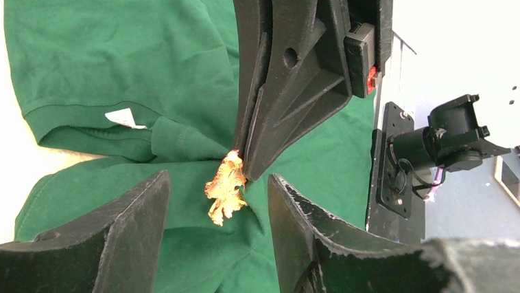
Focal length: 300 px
Question: Where along the depth axis is the brooch, counting from the camera? [centimeters] Roughly is fine. Number only.
Answer: 17

Question: Follow the gripper's pointing line: does it get within 4.3 cm of the brooch?
Answer: Yes.

